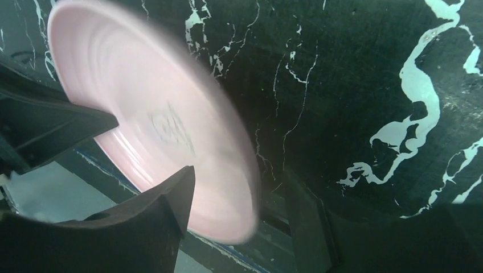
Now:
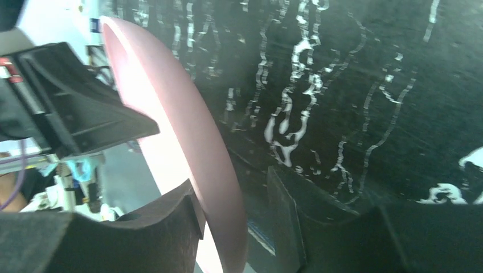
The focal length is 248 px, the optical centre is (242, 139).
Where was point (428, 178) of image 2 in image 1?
[343, 159]
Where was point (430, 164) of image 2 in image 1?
[343, 145]
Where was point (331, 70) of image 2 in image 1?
[229, 48]
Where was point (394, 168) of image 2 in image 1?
[311, 151]
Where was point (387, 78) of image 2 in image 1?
[291, 55]
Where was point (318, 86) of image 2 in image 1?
[219, 68]
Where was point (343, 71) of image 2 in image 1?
[243, 49]
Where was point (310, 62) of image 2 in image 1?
[205, 40]
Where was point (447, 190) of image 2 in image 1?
[361, 168]
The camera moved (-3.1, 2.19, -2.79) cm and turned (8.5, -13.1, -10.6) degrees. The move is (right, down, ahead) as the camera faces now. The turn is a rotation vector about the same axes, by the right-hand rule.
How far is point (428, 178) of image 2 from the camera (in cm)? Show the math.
In image 1: (343, 159)
Lens distortion: small
Without the rotation = (343, 159) rotated by (-8.5, 13.1, 10.6) degrees = (411, 229)
Shift in y = 229 − 178 = 51 px
Pixels from centre = 229 − 139 = 90 px
Depth = (focal length × move down − pixels from centre × move ahead) ÷ shift = (248 × 2.19 − 90 × (-2.79)) ÷ 51 = (543.12 − (-251.1)) ÷ 51 = 794.22 ÷ 51 = 15.6 cm
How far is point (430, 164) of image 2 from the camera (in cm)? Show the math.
In image 1: (343, 145)
Lens distortion: small
Without the rotation = (343, 145) rotated by (-8.5, 13.1, 10.6) degrees = (413, 213)
Shift in y = 213 − 164 = 49 px
Pixels from centre = 213 − 139 = 74 px
Depth = (focal length × move down − pixels from centre × move ahead) ÷ shift = (248 × 2.19 − 74 × (-2.79)) ÷ 49 = (543.12 − (-206.46)) ÷ 49 = 749.58 ÷ 49 = 15.3 cm
